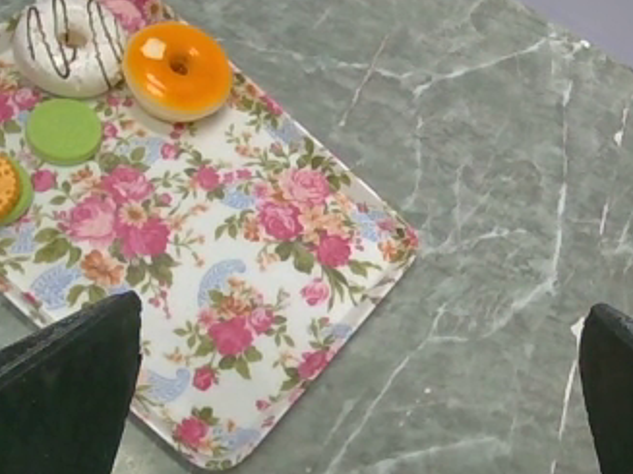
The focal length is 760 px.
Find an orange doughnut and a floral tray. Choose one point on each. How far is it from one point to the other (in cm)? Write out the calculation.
Orange doughnut: pixel (179, 72), depth: about 50.2 cm
Floral tray: pixel (260, 252), depth: about 48.9 cm
Difference across the image: about 13.2 cm
Depth difference = 50.2 - 48.9 = 1.3 cm
Total distance = sqrt(difference across the image^2 + depth difference^2) = sqrt(13.2^2 + 1.3^2) = 13.3 cm
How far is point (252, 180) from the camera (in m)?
0.51
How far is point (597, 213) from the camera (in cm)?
61.7
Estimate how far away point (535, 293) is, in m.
0.56
